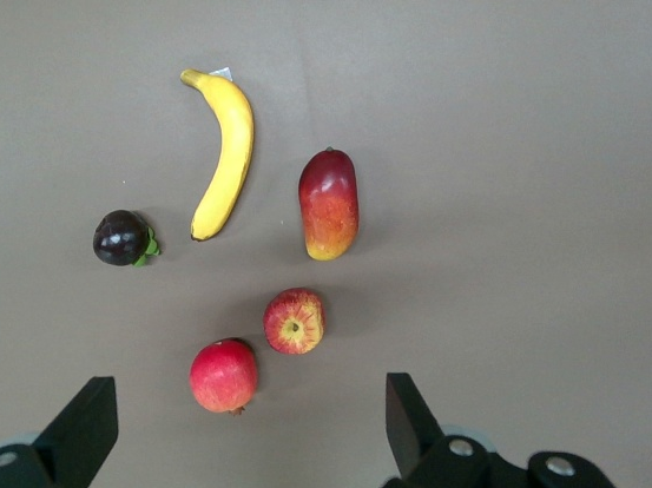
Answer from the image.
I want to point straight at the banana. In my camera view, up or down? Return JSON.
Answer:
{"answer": "up"}
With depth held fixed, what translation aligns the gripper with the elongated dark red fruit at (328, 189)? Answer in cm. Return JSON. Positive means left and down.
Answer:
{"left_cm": -5.6, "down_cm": -5.9}
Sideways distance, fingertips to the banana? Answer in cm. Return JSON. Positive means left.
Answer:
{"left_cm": 5.4}
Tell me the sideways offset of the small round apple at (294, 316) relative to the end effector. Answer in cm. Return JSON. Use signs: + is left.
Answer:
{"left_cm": -2.2}
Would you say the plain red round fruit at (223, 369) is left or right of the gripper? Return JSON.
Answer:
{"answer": "left"}
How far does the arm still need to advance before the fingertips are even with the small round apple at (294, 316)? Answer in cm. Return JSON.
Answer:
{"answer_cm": 32.2}
